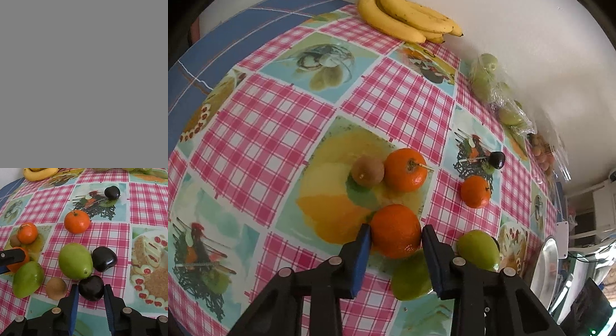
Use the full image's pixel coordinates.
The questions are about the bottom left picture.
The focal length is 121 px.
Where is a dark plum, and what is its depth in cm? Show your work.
Location: (91, 287)
Edge pixels: (87, 277), (97, 301)
Size in the image = √((97 - 87)² + (301 - 277)²) = 26 px
Actual size ≈ 2.6 cm
Depth = focal length × actual size / size in the image = 121 × 2.6 / 26 = 12.1 cm
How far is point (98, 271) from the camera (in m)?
0.149
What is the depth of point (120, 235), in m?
0.165
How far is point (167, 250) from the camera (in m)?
0.139
